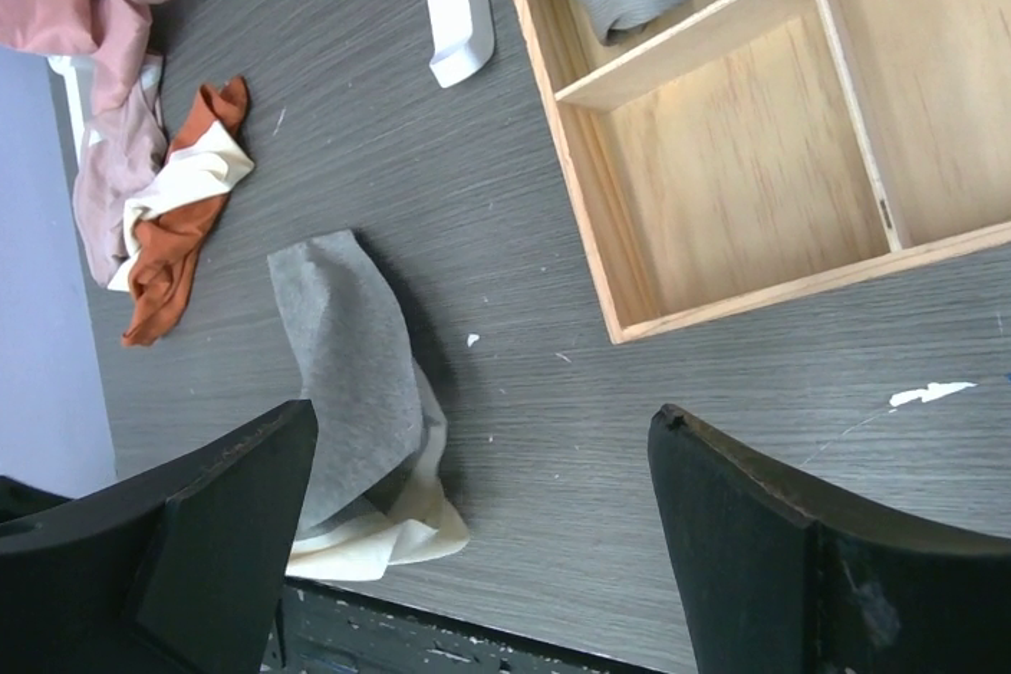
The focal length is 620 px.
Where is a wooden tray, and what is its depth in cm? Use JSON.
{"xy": [829, 135], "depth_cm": 25.3}
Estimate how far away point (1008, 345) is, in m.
0.230
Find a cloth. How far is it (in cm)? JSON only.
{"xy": [381, 519], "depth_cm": 34.9}
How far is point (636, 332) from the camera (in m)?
0.267
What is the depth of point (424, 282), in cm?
40.5
